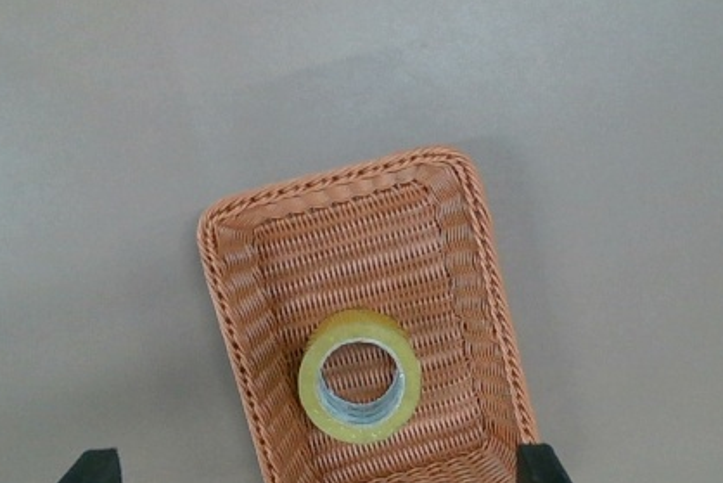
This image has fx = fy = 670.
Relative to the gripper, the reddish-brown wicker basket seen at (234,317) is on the left.
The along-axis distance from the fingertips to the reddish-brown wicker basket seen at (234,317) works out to 412mm.
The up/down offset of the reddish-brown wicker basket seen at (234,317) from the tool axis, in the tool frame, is 78mm down.
